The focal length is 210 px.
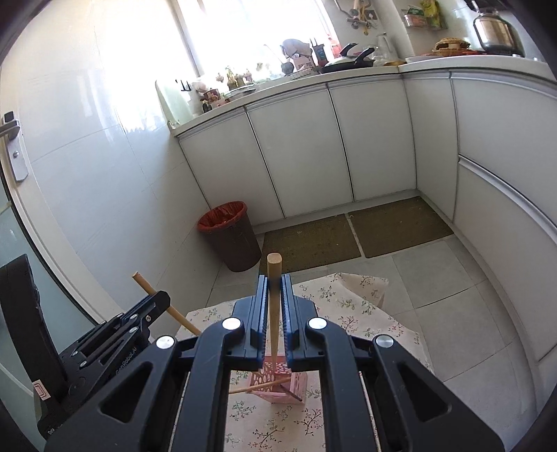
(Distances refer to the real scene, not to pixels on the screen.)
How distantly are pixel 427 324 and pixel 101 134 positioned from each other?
1.300m

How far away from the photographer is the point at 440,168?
71.9cm

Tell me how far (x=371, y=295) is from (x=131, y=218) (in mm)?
815

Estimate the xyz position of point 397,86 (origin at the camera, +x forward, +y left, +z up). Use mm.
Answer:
(742, -599, 701)

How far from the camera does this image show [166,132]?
0.906 meters

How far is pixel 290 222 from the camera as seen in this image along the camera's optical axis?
1.268 m

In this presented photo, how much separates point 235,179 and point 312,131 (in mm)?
468

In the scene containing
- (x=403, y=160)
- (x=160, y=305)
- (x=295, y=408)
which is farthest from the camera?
(x=403, y=160)

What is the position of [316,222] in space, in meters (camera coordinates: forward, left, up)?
(1.240, -0.243, 0.042)

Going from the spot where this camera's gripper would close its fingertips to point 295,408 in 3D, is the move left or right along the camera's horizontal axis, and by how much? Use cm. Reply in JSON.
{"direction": "right", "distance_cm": 3.7}

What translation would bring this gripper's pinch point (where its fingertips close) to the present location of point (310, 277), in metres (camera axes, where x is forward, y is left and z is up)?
(0.787, -0.154, -0.173)

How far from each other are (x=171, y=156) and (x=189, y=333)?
819mm

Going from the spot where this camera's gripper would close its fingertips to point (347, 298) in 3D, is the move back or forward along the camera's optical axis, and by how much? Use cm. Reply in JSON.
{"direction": "forward", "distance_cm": 32.9}

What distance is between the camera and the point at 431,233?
83.8 cm

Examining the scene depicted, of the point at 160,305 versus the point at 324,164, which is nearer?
the point at 160,305

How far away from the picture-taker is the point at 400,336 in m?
0.338

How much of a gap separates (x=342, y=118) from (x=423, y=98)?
1.371 ft

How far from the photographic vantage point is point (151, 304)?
160 millimetres

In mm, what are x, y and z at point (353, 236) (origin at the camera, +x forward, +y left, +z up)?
(1033, -398, -36)

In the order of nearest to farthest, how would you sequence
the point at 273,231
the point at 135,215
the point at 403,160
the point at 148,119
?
the point at 135,215 → the point at 148,119 → the point at 403,160 → the point at 273,231

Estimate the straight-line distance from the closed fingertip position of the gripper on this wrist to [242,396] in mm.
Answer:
376

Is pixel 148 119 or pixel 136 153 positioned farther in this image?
pixel 148 119

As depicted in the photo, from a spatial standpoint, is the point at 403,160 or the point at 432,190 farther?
the point at 403,160

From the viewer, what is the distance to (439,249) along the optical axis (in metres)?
0.746

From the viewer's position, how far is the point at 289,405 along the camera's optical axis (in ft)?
0.979

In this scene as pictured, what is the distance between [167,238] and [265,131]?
66.2cm

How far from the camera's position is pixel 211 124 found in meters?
0.944
